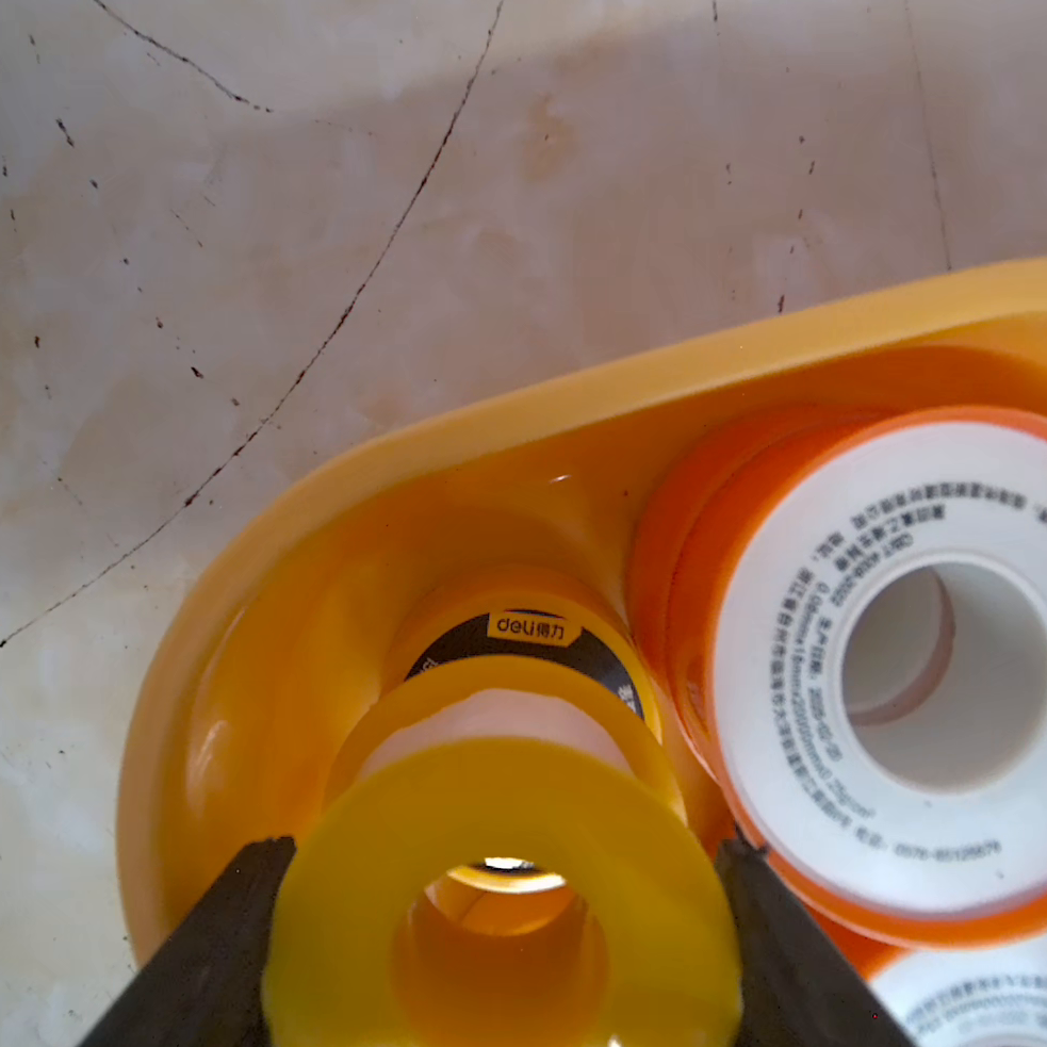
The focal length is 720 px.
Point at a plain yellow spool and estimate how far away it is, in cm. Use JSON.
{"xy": [499, 805], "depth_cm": 8.0}
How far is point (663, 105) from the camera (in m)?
0.14
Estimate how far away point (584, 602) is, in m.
0.13
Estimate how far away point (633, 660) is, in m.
0.13
